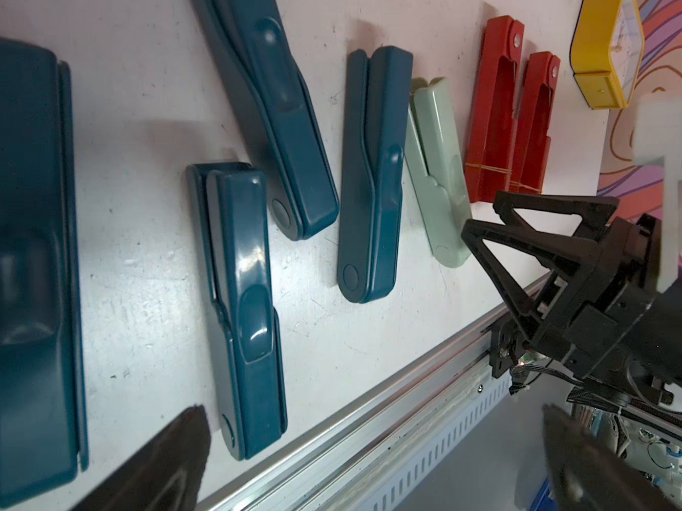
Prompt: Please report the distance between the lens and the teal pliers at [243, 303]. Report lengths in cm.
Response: It's about 15.7cm away.

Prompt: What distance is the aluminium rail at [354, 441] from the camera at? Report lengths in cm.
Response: 27.8cm, roughly.

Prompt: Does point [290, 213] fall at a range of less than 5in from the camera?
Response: no

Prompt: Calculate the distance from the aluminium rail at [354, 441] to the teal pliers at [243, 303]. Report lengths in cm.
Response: Somewhere around 17.7cm.

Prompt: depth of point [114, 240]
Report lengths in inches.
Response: The camera is 5.9in from point [114, 240].

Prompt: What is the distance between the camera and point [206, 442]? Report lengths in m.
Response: Somewhere near 0.104m.

